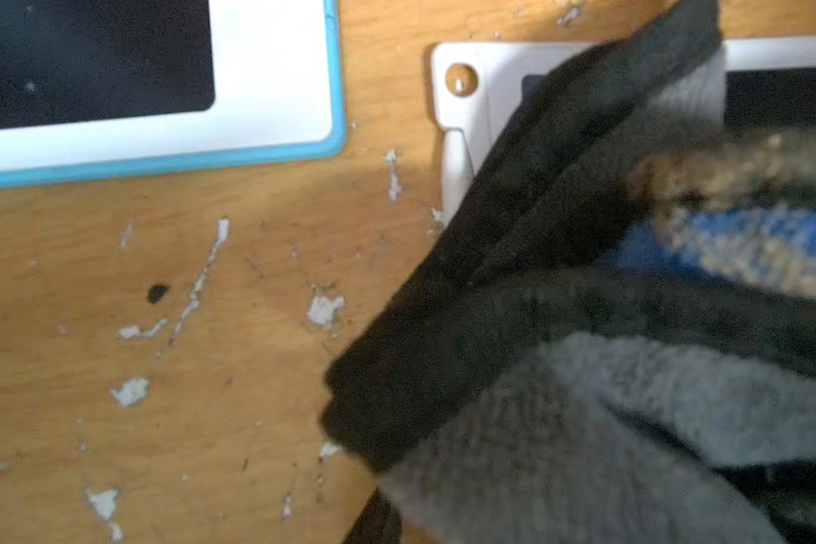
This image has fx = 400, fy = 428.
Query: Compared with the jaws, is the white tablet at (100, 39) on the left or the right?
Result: left
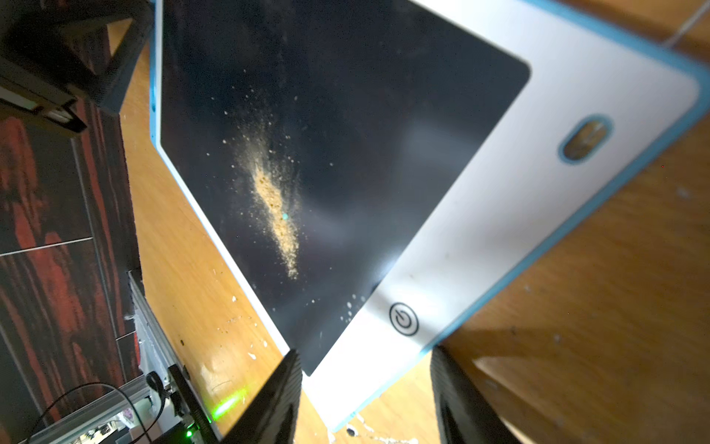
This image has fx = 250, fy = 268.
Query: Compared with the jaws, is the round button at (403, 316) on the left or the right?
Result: right
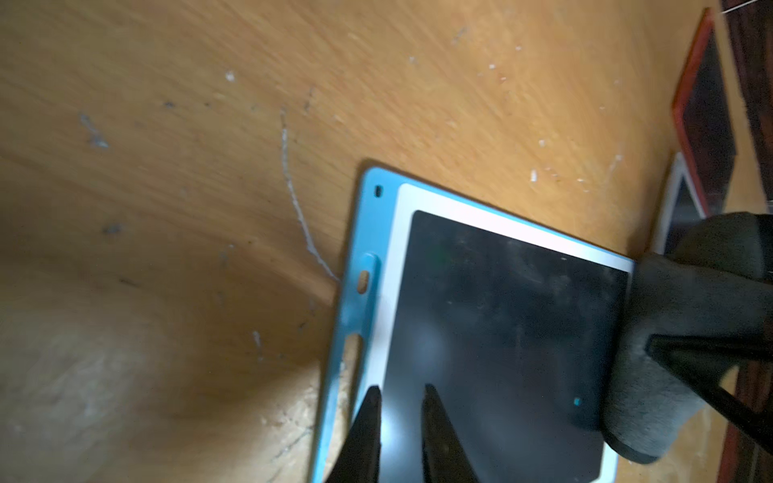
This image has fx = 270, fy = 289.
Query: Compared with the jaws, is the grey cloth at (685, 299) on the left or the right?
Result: right
